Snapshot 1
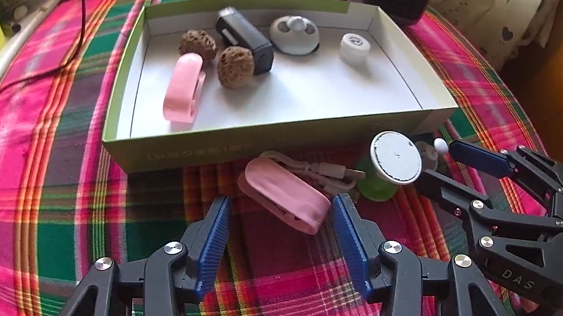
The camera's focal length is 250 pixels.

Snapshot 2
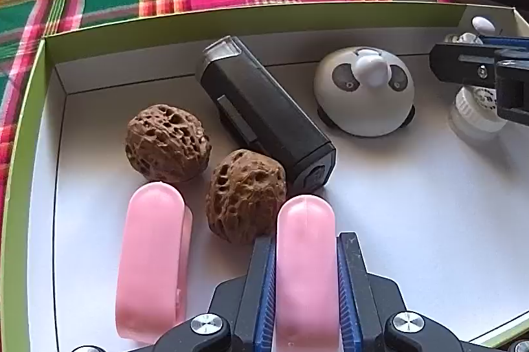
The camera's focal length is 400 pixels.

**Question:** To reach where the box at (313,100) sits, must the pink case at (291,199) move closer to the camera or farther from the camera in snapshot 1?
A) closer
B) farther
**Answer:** B

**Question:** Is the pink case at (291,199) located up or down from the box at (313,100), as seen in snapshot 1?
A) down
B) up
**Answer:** A

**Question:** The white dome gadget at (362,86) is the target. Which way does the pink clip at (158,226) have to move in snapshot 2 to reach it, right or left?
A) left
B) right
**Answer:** B

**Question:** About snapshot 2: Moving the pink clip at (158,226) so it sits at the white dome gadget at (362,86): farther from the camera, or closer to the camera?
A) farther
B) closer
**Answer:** A

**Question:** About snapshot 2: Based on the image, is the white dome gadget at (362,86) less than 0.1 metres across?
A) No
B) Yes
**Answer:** B

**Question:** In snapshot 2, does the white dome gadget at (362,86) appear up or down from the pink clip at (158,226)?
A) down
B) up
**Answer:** B

